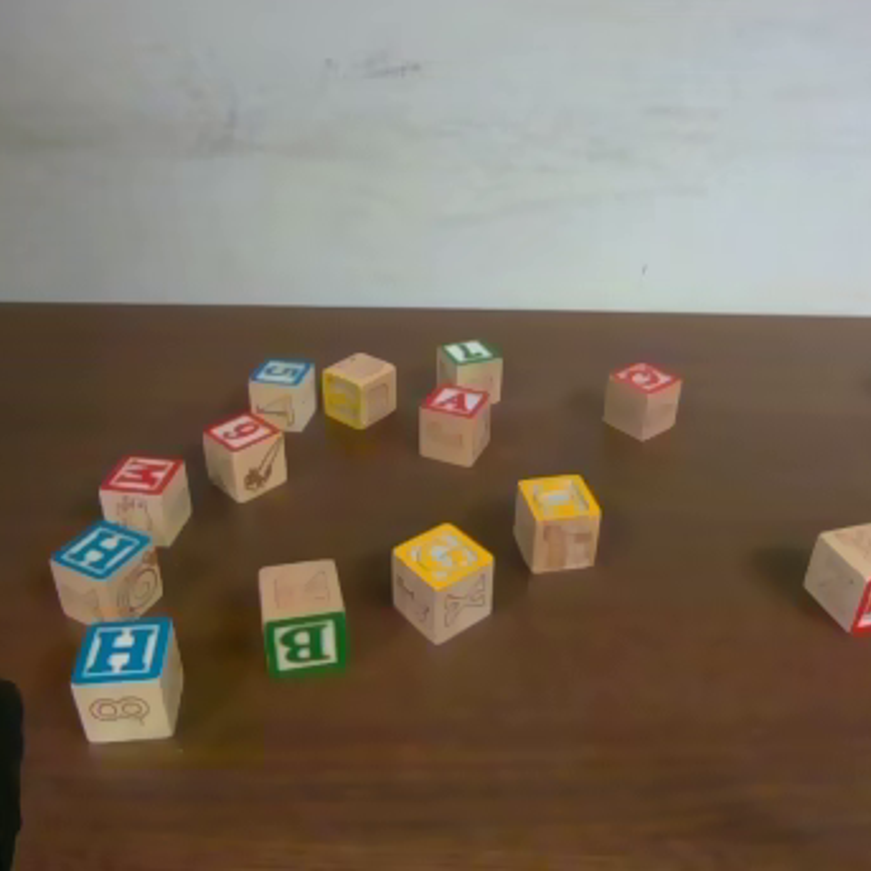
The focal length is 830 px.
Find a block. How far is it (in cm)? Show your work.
Pixel: (130, 669)
Endpoints: (122, 623), (132, 739)
Size in the image = √((132 − 122)² + (739 − 623)²) = 116 px
Actual size ≈ 4.0 cm
Distance from the camera = focal length × actual size ÷ size in the image = 830 × 4.0 ÷ 116 = 28.6 cm
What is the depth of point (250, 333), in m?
0.58
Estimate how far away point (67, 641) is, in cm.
33.1
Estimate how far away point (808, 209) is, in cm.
57.8
